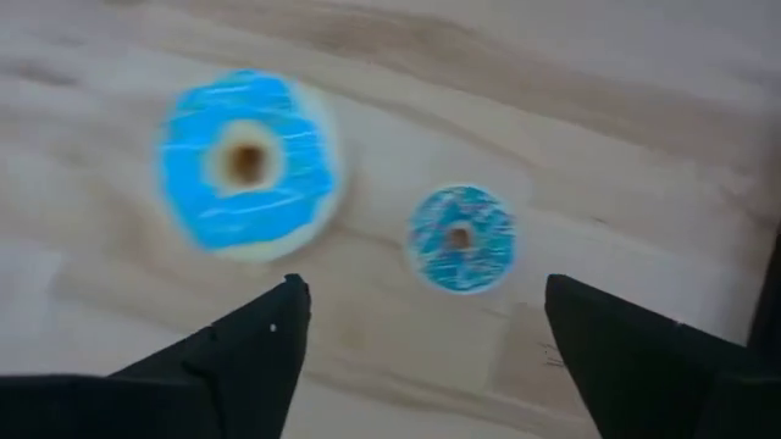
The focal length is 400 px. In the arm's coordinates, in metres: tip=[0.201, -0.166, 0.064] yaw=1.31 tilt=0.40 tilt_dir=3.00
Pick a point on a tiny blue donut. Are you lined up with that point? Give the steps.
Tiny blue donut: at (460, 238)
Where the gripper would land: (422, 272)
Error right in the picture ≈ 0.016 m
Error up in the picture ≈ 0.015 m
Picture right, in the arm's axes = (cos(yaw), sin(yaw)) = (cos(1.31), sin(1.31)) = (0.258, 0.966)
Picture up, in the arm's axes = (-sin(yaw), cos(yaw)) = (-0.966, 0.258)
Move = error right * picture right + error up * picture up = 0.016 * (0.258, 0.966) + 0.015 * (-0.966, 0.258) = (-0.010, 0.019) m
New position = tip + move = (0.201, -0.166) + (-0.010, 0.019) = (0.191, -0.147) m
Distance to move = sqrt((-0.010)^2 + 0.019^2) = 0.021 m
Lined up (within 0.02 m)? 0.021 >= 0.02, so no
